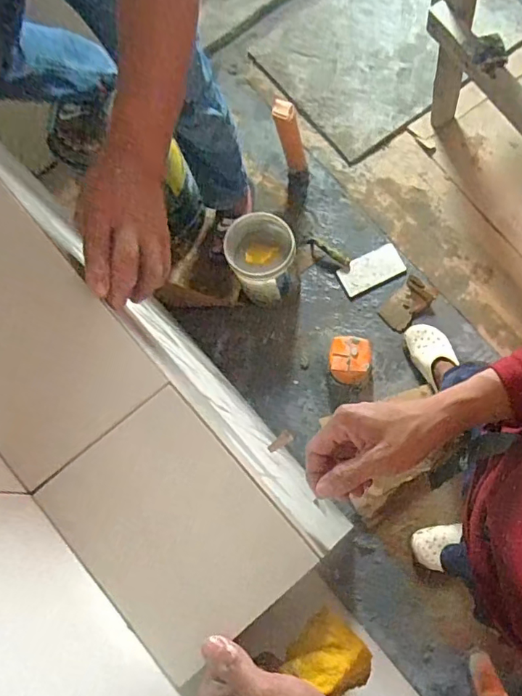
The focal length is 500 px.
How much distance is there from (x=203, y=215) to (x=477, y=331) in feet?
2.91

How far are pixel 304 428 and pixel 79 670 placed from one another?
3.519ft

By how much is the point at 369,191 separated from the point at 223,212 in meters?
0.45

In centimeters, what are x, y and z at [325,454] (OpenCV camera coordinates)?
(6.4, 9.7, 43.1)

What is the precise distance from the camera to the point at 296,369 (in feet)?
4.74

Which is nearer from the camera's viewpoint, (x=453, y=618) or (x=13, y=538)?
(x=13, y=538)

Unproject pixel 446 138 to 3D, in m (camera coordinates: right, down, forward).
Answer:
(0.612, -0.644, 1.581)

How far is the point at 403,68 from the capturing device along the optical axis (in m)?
1.71

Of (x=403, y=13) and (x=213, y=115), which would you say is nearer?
(x=213, y=115)

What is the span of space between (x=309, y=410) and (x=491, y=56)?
3.229 ft

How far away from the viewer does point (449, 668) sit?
3.617ft

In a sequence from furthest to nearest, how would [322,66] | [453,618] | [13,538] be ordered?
[322,66] → [453,618] → [13,538]

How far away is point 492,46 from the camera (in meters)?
1.22

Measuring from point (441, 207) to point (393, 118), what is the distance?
0.34 m

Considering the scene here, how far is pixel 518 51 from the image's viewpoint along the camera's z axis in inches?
64.94

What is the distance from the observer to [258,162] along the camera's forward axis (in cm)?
174.4

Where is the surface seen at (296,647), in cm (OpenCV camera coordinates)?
(3.4, 25.0, 38.9)

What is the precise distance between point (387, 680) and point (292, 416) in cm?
72.7

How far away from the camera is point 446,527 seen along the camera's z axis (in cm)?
119.3

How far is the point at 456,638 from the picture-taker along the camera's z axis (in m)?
1.11

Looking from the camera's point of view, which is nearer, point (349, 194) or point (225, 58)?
point (349, 194)

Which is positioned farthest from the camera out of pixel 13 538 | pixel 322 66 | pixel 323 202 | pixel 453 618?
pixel 322 66

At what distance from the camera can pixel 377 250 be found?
1513mm
